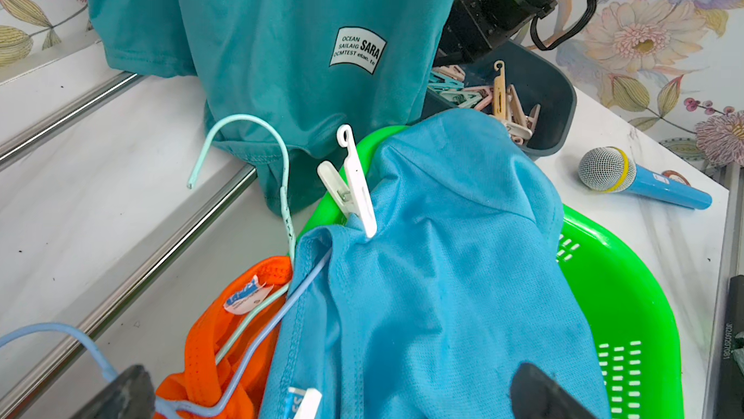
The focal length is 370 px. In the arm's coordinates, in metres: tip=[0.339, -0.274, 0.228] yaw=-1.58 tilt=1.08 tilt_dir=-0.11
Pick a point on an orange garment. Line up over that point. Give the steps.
Orange garment: pixel (207, 358)
Where the gripper would land: (294, 413)
Gap right in the image ~ -0.043 m
Gap up in the image ~ 0.020 m
Image right, in the arm's axes = (cos(yaw), sin(yaw)) = (cos(-1.58), sin(-1.58)) = (-0.009, -1.000)
Image up, in the arm's axes = (-sin(yaw), cos(yaw)) = (1.000, -0.009)
Move = gap right * image right + gap up * image up = -0.043 * (-0.009, -1.000) + 0.020 * (1.000, -0.009) = (0.020, 0.043) m
Goal = tip + move = (0.339, -0.274) + (0.020, 0.043) = (0.359, -0.231) m
Distance to move = sqrt(0.020**2 + 0.043**2) = 0.047 m
Already lined up (within 0.02 m)? 0.047 >= 0.02, so no
